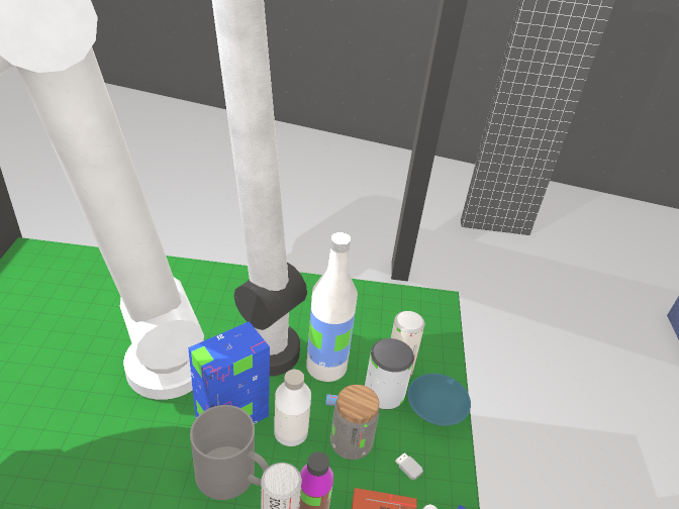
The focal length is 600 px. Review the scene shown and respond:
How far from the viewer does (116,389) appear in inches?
40.98

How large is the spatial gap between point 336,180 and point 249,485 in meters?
2.158

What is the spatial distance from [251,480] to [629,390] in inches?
64.48

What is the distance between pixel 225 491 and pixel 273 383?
0.230 meters

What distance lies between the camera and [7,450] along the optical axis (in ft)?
3.070

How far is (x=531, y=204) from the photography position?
262.3 cm

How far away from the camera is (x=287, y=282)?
100.9 cm

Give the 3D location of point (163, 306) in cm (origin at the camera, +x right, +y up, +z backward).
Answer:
(-27.4, -8.1, -93.7)

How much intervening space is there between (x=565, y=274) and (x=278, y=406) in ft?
6.313

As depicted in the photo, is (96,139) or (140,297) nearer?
(96,139)

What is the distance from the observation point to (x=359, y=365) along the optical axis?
112.9 cm

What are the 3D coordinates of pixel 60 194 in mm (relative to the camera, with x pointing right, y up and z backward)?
(-1233, 266, -2662)

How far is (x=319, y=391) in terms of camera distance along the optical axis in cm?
107.4

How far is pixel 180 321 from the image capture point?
94.7 centimetres

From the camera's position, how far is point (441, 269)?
2.491 m

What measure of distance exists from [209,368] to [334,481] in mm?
273

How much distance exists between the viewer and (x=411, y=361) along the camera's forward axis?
1.004 metres

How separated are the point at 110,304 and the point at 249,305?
0.357 m

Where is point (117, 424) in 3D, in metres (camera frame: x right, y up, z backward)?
(-0.363, -0.279, -0.988)
